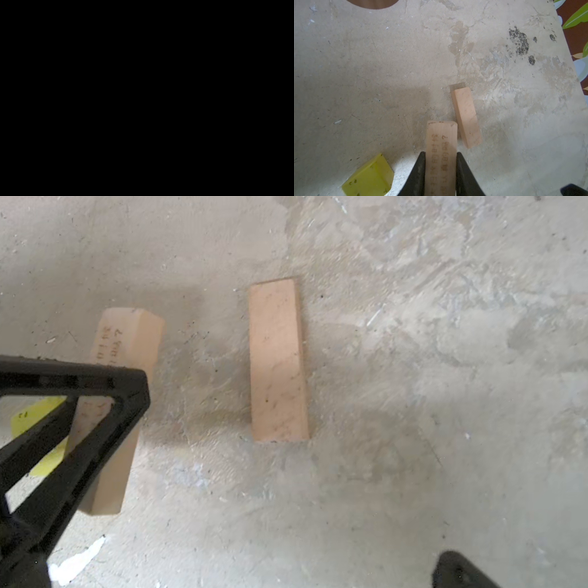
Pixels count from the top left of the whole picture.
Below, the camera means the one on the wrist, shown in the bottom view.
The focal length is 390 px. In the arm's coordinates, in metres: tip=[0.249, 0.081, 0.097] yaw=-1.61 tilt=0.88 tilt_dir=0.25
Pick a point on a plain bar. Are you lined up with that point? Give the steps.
Plain bar: pixel (276, 359)
Where the gripper would land, going straight down: (298, 549)
Error right in the image ≈ -0.003 m
Error up in the image ≈ 0.078 m
Image right, in the arm's axes = (cos(yaw), sin(yaw)) = (cos(-1.61), sin(-1.61)) = (-0.039, -0.999)
Image up, in the arm's axes = (-sin(yaw), cos(yaw)) = (0.999, -0.039)
Move = error right × image right + error up × image up = -0.003 × (-0.039, -0.999) + 0.078 × (0.999, -0.039) = (0.078, 0.000) m
Goal = tip + move = (0.249, 0.081) + (0.078, 0.000) = (0.327, 0.081) m
Distance to move = √(0.078² + 0.000²) = 0.078 m
Lined up (within 0.02 m)? 0.078 ≥ 0.02, so no
